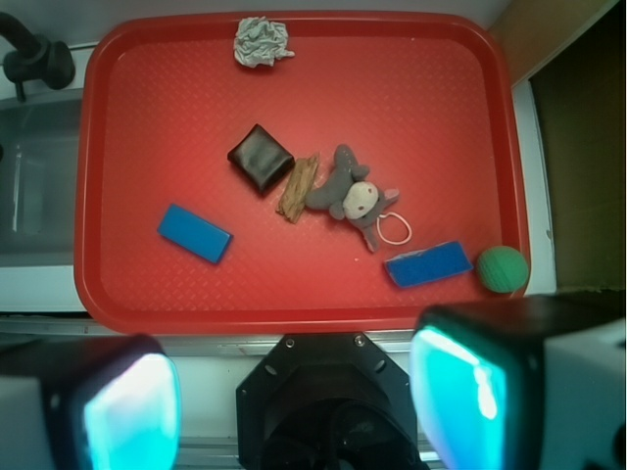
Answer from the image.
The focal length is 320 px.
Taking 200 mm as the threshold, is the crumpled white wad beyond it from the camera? Yes
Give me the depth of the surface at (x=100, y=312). Approx. 263 mm
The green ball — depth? Approx. 258 mm
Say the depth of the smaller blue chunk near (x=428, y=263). Approx. 274 mm
